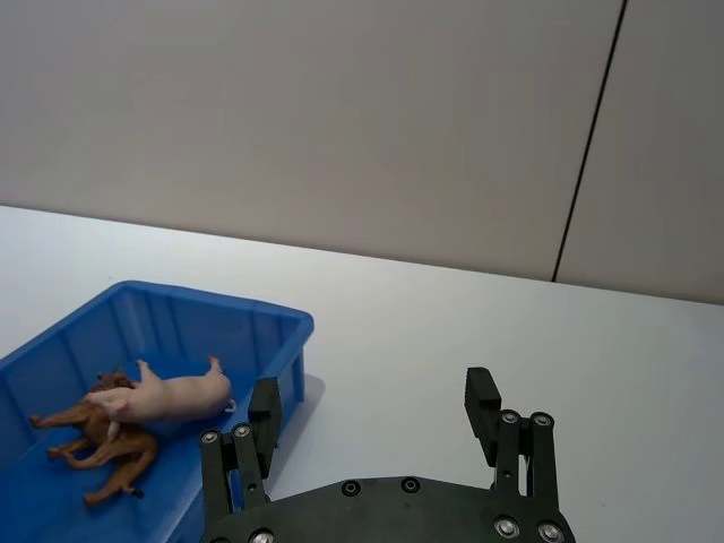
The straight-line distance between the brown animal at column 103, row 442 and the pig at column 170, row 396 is 2 in.
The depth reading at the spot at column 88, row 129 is 23 in.
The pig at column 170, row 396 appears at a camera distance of 12 in.
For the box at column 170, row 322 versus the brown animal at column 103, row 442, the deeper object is the box.
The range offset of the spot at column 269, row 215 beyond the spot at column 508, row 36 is 6 in.
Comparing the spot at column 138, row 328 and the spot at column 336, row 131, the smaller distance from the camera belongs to the spot at column 138, row 328.
